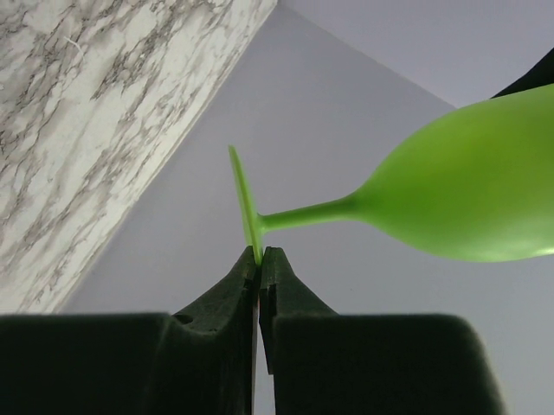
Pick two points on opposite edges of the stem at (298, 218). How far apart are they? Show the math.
Actual size ≈ 4.3 cm
Opposite edges: (262, 227), (355, 206)
Apparent size = sqrt((355 - 262)^2 + (227 - 206)^2) = 95 px
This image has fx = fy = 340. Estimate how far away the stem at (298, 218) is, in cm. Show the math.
Depth = focal length * actual size / apparent size = 340 * 4.3 / 95 = 15.4 cm
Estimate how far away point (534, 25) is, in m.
0.65
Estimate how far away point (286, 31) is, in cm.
87.3
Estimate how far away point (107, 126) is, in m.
0.43
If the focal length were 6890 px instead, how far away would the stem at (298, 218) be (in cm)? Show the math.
Depth = focal length * actual size / apparent size = 6890 * 4.3 / 95 = 311.9 cm
